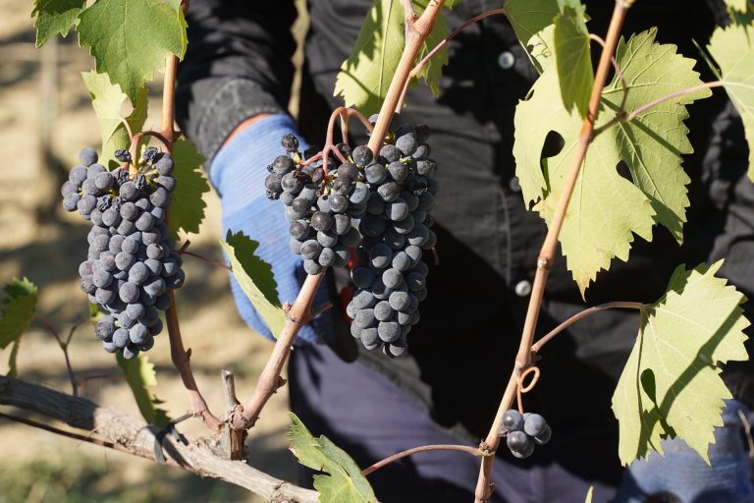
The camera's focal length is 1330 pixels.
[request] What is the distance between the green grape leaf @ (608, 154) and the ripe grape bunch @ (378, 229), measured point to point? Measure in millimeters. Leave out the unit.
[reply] 168
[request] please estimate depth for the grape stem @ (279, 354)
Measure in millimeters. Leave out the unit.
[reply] 915
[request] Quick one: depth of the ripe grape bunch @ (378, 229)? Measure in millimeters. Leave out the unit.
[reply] 888
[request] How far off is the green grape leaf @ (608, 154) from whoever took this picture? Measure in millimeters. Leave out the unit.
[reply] 912
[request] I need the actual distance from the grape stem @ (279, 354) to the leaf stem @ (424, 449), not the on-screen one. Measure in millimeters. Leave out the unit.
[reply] 119
